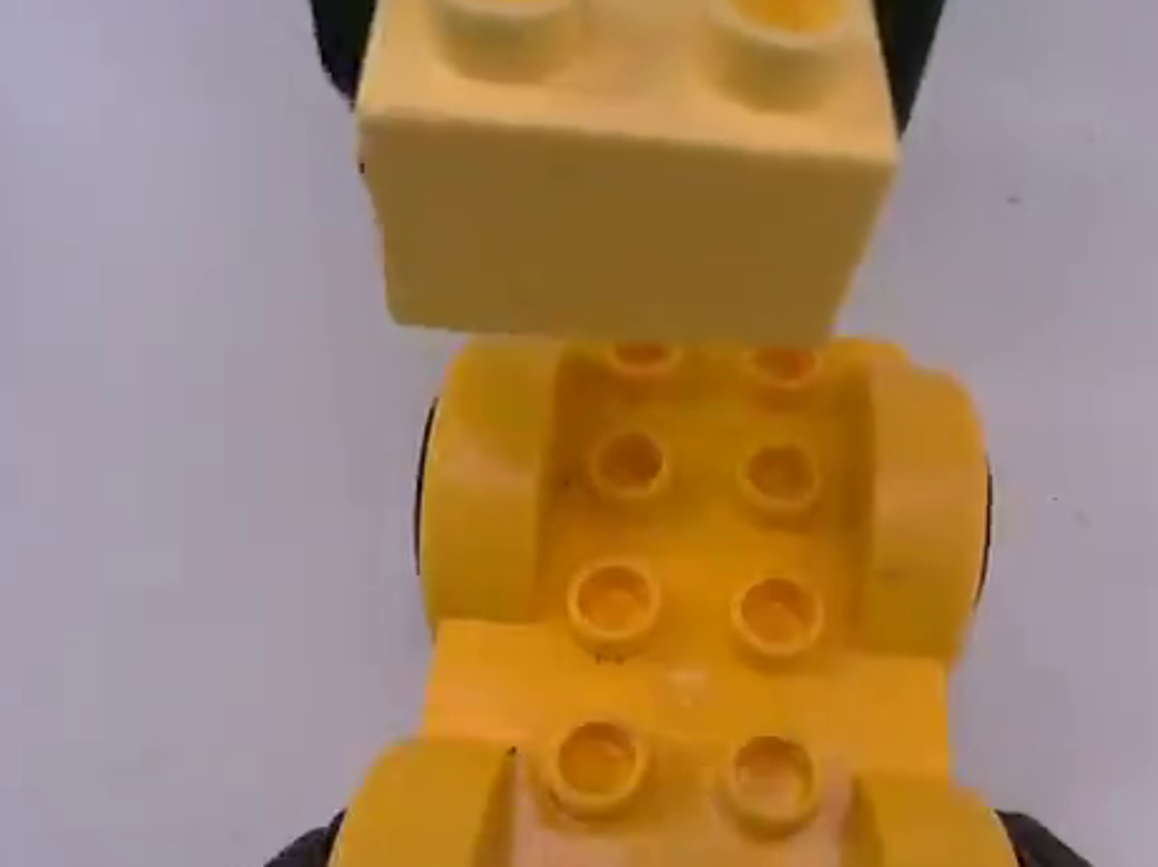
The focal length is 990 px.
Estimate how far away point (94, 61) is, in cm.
16.2
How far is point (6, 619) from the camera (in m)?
0.114
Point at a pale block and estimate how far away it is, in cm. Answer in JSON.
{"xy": [619, 214], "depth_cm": 6.2}
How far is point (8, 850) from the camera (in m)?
0.102
